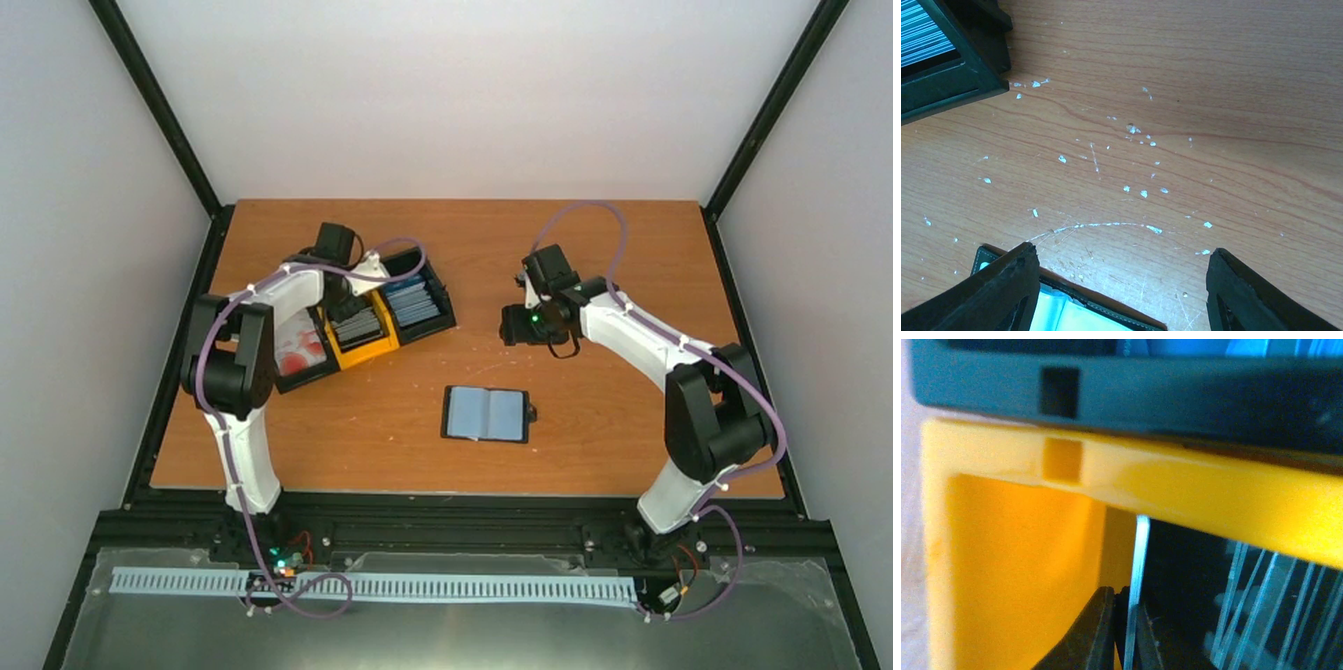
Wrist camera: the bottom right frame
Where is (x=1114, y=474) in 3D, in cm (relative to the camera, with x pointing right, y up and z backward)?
(-0.1, 0.4, -4.0)

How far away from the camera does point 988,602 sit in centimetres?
6.7

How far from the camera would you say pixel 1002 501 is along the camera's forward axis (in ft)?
0.203

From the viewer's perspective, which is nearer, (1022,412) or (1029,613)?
(1022,412)

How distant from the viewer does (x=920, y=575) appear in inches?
7.76

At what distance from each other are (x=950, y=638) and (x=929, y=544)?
0.074ft

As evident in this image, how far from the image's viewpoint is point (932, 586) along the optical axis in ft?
0.190

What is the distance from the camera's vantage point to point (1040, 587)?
0.086 m

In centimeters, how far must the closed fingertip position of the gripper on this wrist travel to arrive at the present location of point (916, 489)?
17.0

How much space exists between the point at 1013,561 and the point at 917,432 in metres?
0.155

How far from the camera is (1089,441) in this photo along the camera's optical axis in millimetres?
40

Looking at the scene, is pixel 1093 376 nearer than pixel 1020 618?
Yes

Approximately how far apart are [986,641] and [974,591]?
0.018 metres

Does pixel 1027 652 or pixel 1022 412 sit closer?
pixel 1022 412

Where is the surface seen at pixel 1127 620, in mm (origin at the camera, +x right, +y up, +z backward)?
(2, -30, -70)

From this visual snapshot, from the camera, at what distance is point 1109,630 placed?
0.215 ft

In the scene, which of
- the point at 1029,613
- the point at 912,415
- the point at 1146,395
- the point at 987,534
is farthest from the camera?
the point at 912,415

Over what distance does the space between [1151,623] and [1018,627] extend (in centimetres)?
4.2

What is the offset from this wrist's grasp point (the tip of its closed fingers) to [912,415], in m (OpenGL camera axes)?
(-0.134, 0.092, -0.075)

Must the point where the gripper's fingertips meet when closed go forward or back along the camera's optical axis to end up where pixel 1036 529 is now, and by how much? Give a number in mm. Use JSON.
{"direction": "back", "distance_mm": 19}

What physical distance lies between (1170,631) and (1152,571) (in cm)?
5.9

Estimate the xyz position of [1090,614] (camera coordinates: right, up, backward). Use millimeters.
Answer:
(-8, -29, -70)

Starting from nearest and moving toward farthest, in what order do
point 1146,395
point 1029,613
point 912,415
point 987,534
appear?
point 1146,395 → point 987,534 → point 1029,613 → point 912,415

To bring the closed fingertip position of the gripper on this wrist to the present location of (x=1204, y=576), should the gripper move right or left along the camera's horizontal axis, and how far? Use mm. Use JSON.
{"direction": "right", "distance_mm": 35}

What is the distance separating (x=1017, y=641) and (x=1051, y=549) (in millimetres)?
29

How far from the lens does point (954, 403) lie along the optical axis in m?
0.046

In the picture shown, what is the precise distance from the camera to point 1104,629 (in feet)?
0.209
